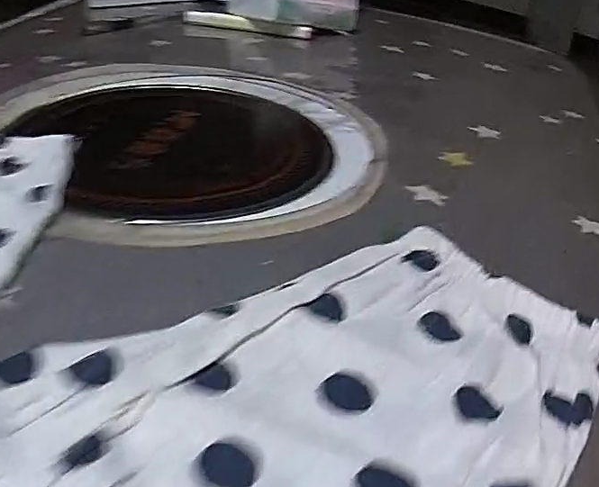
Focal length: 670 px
Input: Let me know the depth of pixel (172,227). Tell me briefly.
Output: Around 35.1 centimetres.
Input: Say the depth of pixel (594,262). Tell me briefly.
Output: 38.3 centimetres, roughly.
Input: I want to know how far pixel (583,1) is from the camera. Answer in a sentence.
Output: It's roughly 409.8 centimetres from the lens.
Input: Please tell me the depth of pixel (574,1) as seen from the camera. Answer in a sentence.
Output: It's 409.4 centimetres away.
Input: Please tell me the depth of pixel (564,338) as seen from the camera. Tell me briefly.
Output: 29.5 centimetres or so.
